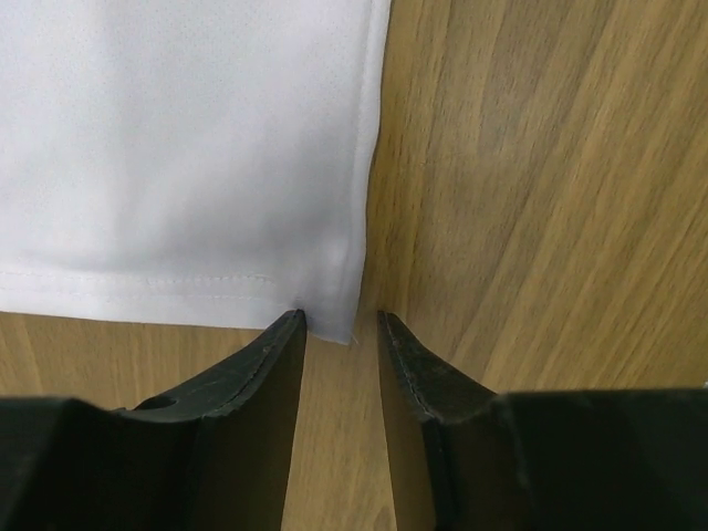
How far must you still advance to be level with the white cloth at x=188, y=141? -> 28 millimeters
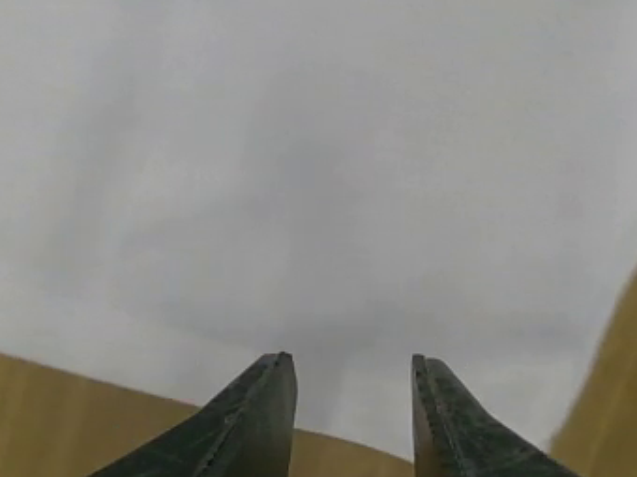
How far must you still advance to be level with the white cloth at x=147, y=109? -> 61 millimeters
